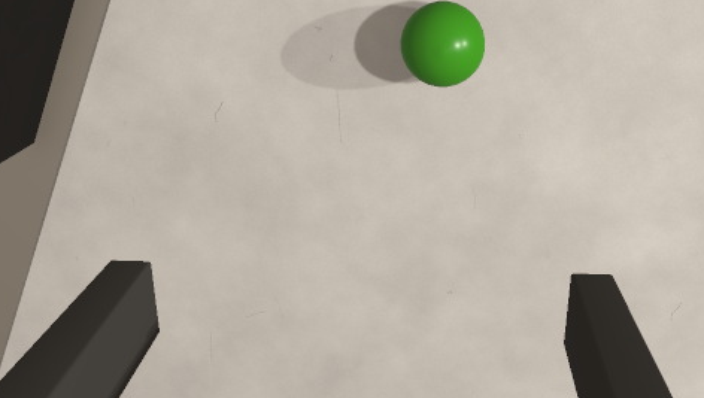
Q: distance between the ball at pixel (442, 43) and point (336, 51)? Reply in plain English. They're about 0.067 meters apart.
What is the depth value of the ball at pixel (442, 43)? Reply in plain English. Its depth is about 0.348 meters.
Depth to point (336, 51), please. Reply in plain English. The camera is 0.396 meters from point (336, 51).
What's the depth of point (585, 191) in this frame? Reply in plain English. Maybe 0.406 meters.
distance camera point (515, 371)
Reply in plain English. 0.451 meters.
What's the distance to point (288, 91) from the camera position? Reply in plain English. Maybe 0.406 meters.
